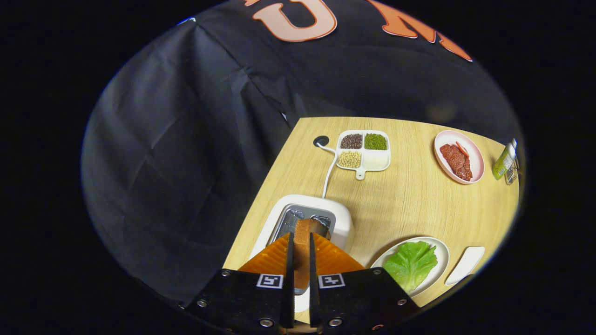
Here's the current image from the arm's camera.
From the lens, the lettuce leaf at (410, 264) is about 194 millimetres away.
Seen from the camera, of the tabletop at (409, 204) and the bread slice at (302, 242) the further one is the tabletop.
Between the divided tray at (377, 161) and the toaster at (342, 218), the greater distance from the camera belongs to the divided tray.
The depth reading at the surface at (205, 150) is 606 millimetres.
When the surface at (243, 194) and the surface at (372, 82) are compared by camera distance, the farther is the surface at (243, 194).
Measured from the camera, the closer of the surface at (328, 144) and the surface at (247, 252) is the surface at (247, 252).
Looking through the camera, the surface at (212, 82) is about 517 millimetres away.
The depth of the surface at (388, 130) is 441 millimetres.
